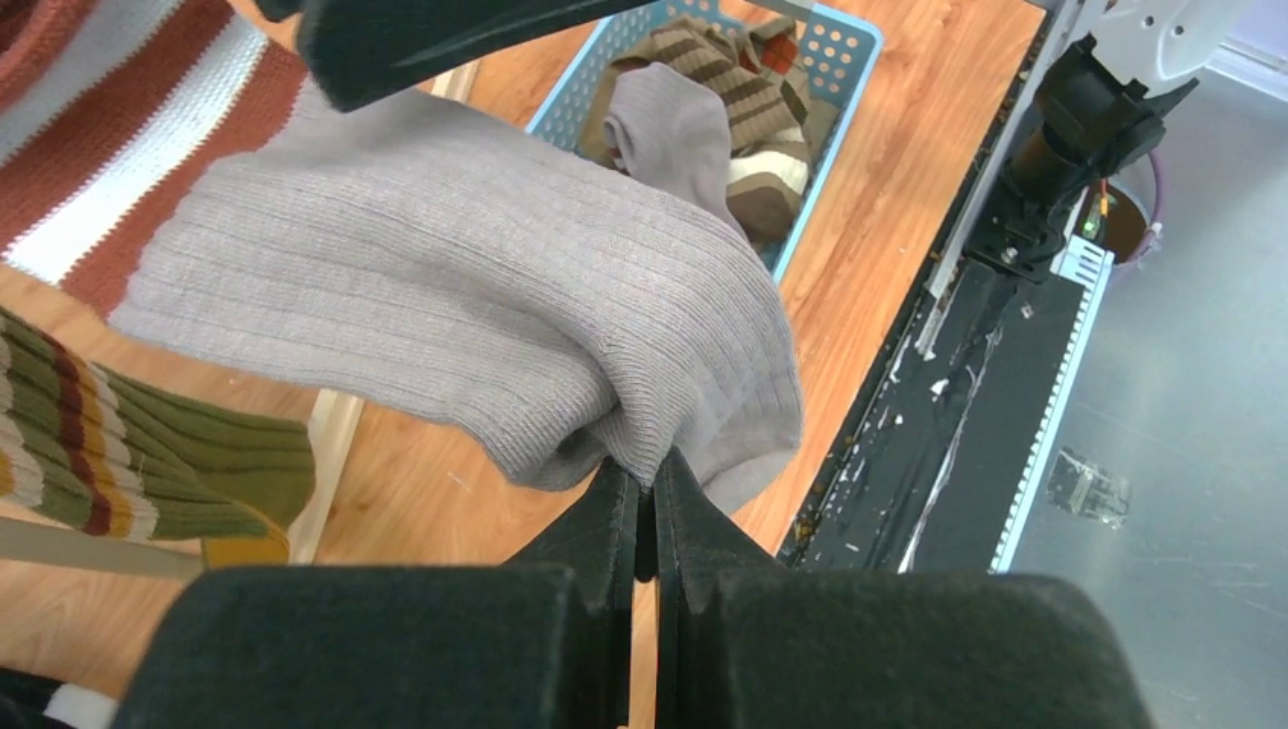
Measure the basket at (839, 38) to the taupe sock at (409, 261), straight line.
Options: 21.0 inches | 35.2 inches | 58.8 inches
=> 21.0 inches
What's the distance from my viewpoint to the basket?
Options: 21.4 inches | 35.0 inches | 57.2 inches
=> 21.4 inches
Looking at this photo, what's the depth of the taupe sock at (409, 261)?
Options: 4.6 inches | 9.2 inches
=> 4.6 inches
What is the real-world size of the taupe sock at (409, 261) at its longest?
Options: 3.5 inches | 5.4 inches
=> 5.4 inches
